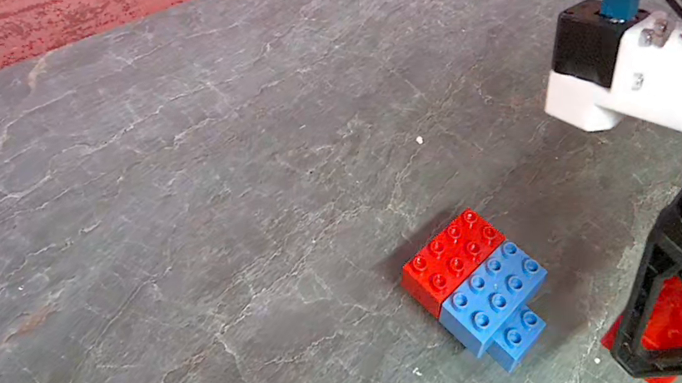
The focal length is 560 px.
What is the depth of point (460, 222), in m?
0.367
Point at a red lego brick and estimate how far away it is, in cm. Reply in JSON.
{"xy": [440, 268], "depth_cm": 34.4}
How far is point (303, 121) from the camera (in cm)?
47.1
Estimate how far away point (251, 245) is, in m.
0.393
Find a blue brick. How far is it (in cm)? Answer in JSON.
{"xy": [485, 303], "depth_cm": 32.9}
